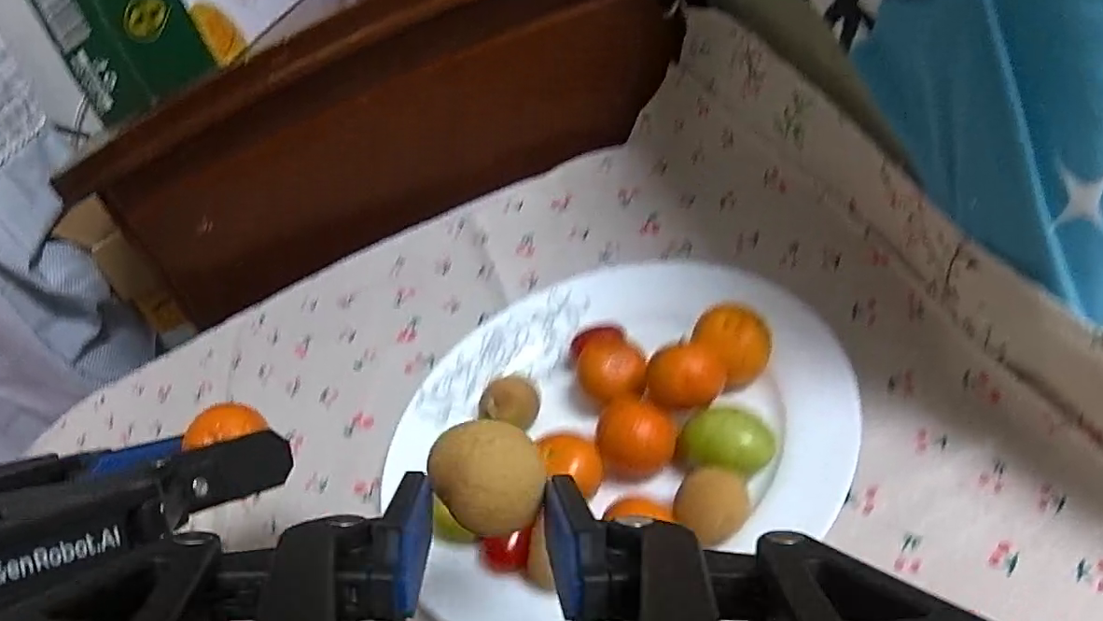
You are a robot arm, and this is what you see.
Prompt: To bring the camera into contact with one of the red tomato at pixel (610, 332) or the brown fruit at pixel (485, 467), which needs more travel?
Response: the red tomato

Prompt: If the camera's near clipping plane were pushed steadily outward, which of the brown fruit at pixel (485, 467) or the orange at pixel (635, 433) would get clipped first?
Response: the brown fruit

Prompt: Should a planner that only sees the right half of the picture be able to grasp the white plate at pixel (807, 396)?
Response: yes

